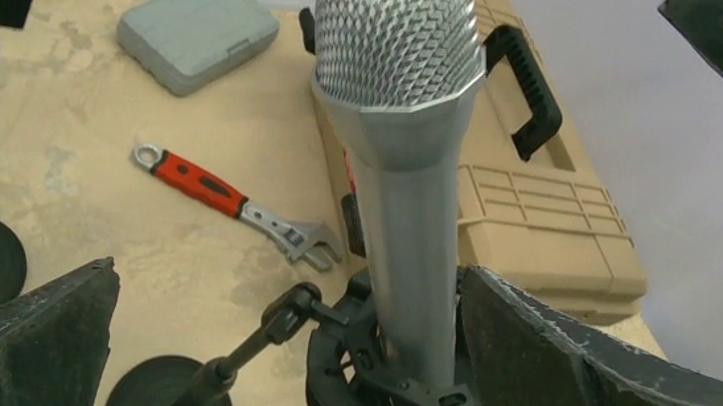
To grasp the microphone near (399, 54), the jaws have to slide right.
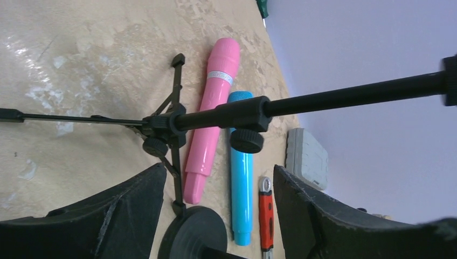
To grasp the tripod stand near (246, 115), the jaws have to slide right.
